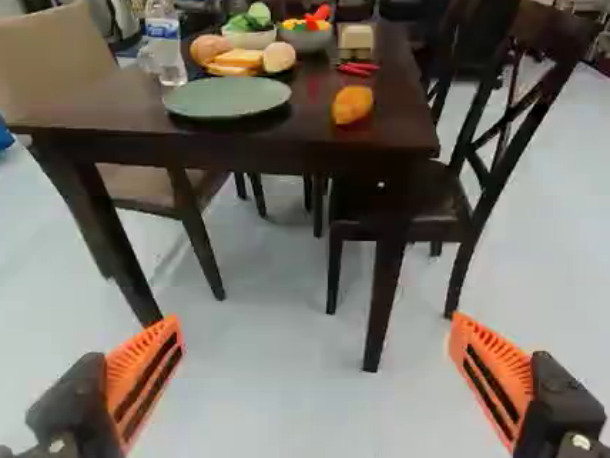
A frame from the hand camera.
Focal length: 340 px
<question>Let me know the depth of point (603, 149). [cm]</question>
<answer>Its depth is about 211.8 centimeters.</answer>
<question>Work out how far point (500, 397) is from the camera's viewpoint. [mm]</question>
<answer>Approximately 125 millimeters.</answer>
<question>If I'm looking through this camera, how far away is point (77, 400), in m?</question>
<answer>Around 0.107 meters.</answer>
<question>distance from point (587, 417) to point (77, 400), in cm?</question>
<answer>Estimated: 16.6 centimeters.</answer>
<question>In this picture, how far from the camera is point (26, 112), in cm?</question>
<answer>Depth: 92.0 centimeters.</answer>
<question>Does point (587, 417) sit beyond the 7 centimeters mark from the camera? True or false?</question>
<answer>True.</answer>
